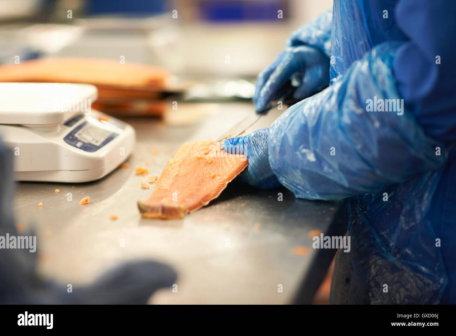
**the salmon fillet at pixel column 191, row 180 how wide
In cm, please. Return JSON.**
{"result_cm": 10.4}

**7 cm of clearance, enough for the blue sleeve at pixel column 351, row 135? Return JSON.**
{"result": false}

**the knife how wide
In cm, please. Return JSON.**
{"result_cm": 2.4}

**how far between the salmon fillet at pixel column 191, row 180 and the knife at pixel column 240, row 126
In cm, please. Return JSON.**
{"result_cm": 27.2}

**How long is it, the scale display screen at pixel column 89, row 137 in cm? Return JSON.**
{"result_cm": 10.6}

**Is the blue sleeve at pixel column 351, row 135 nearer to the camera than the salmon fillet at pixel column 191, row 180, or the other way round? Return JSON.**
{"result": "blue sleeve"}

